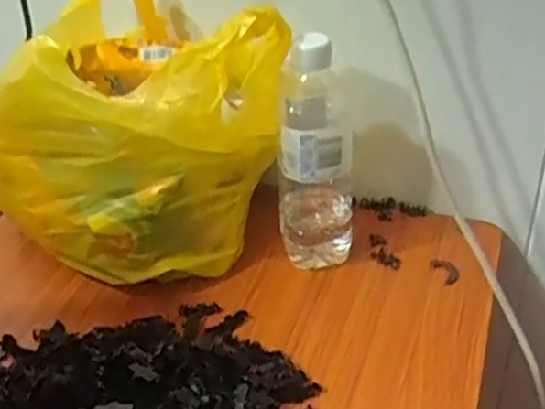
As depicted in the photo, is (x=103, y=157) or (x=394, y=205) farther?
(x=394, y=205)

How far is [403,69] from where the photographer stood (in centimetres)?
58.6

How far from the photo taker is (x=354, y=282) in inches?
25.34

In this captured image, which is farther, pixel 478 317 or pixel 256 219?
pixel 256 219

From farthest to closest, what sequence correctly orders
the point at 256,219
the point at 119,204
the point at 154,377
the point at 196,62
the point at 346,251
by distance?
the point at 256,219
the point at 346,251
the point at 119,204
the point at 196,62
the point at 154,377

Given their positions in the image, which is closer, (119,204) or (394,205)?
(119,204)

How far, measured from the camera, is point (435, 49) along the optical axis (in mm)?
663

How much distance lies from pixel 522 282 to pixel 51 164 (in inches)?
19.02

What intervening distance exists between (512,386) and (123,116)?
0.546 meters

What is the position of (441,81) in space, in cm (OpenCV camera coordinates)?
(16.8, -12.2, 68.5)

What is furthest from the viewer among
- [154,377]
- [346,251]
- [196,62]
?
[346,251]

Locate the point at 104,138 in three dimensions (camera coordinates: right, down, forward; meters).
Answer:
(-0.133, -0.052, 0.554)

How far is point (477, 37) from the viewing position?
2.261ft

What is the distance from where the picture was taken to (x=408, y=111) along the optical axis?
628 mm

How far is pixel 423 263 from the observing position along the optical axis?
64.0 cm

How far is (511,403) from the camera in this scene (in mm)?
811

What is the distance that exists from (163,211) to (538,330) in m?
0.444

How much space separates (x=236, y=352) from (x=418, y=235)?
0.220m

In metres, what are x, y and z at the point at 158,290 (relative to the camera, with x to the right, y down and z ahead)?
(-0.105, 0.080, 0.642)

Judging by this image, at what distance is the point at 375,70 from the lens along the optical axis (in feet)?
2.083

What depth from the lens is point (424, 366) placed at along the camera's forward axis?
1.809ft

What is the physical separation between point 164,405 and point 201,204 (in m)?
0.198

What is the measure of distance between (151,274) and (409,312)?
233mm
